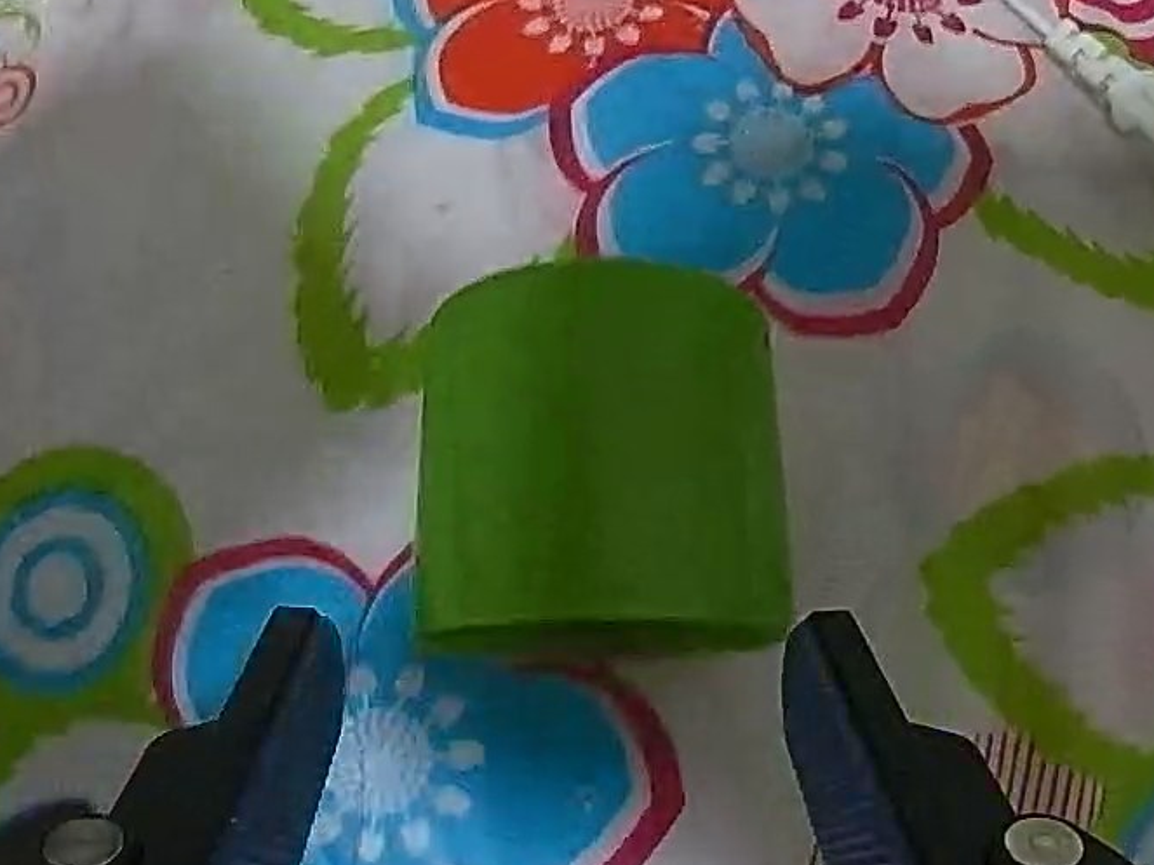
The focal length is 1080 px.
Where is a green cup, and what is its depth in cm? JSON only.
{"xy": [601, 509], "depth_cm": 12.5}
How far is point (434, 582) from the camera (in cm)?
13.2
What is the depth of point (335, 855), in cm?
15.7
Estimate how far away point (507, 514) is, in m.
0.129
